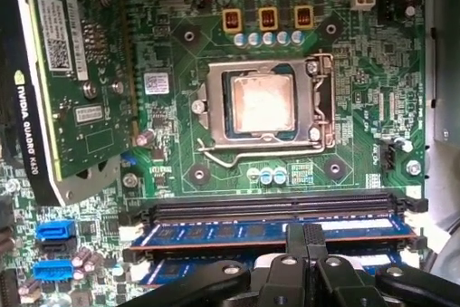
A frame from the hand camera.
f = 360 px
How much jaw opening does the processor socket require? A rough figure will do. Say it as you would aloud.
Fifty-one millimetres

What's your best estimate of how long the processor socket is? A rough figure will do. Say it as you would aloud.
Seventy-four millimetres

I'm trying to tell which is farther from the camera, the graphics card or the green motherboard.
The green motherboard

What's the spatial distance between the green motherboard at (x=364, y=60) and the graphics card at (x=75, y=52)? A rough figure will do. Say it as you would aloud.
One hundred thirty-seven millimetres

